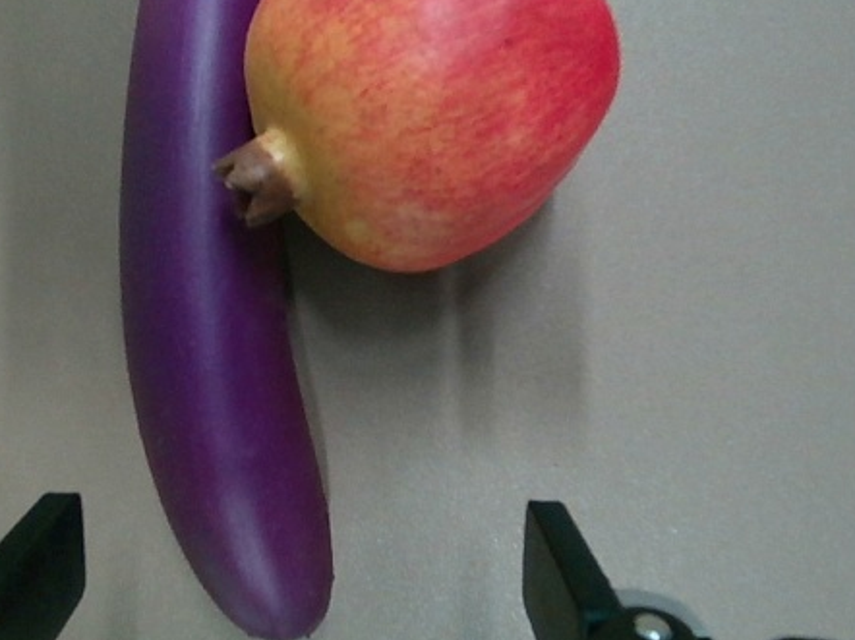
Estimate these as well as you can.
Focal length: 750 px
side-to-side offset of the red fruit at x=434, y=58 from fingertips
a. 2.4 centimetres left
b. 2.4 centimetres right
b

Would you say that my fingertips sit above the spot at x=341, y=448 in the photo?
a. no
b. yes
a

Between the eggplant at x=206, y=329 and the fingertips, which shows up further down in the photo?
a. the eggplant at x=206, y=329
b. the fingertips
b

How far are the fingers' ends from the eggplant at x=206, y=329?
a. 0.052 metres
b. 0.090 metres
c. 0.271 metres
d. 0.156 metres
a

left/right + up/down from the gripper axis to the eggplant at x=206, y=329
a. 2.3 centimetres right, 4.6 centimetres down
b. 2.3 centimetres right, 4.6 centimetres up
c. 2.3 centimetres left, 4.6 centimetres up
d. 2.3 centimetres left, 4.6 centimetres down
c

